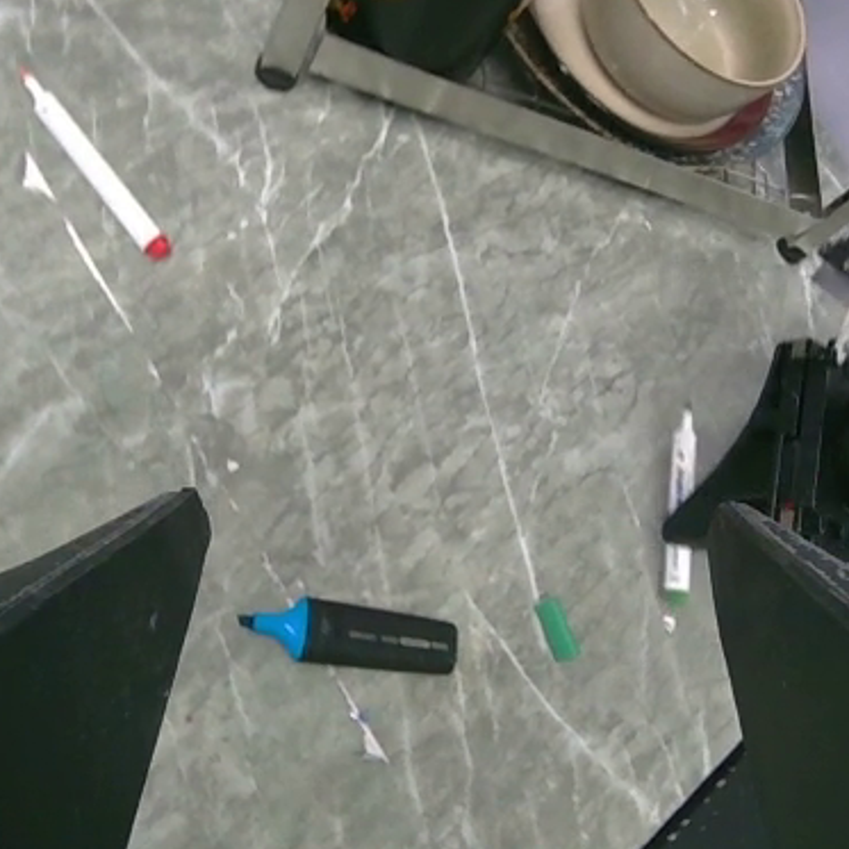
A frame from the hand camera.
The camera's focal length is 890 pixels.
- If the arm jogs its gripper a bit to the left in the camera image, does that move it away from or toward the pen at pixel (133,215)?
= toward
- Bucketing x into two bins where bin 0 is the right half, which does the pen at pixel (133,215) fall in, column 0 or column 1?
= column 1
- Relative to the green cap at pixel (563,640), does the gripper go toward or away from it when sliding slightly left in the camera's view?
= away from
- Which side of the gripper, left or right, faces toward the green cap at pixel (563,640) in the camera image?
= right
